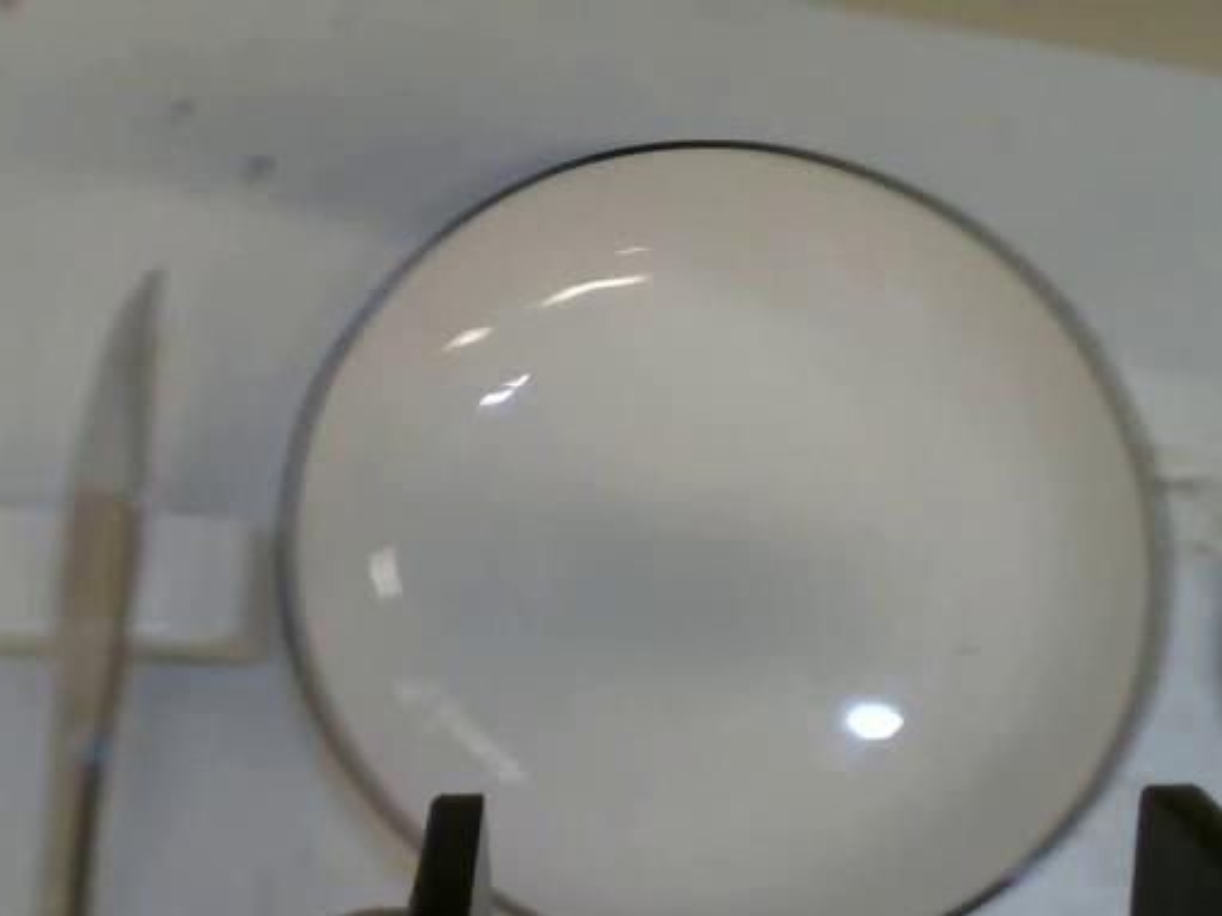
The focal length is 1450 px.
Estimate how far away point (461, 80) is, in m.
0.384
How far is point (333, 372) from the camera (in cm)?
32.4
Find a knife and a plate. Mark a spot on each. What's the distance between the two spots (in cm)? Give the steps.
Knife: at (87, 700), depth ≈ 34.0 cm
Plate: at (731, 543), depth ≈ 33.8 cm
Gap in the image plane ≈ 15.4 cm
Depth gap = 34.0 − 33.8 = 0.2 cm
Total distance = √(gap in the image plane² + depth gap²) = √(15.4² + 0.2²) = 15.4 cm
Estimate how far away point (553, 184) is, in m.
0.342
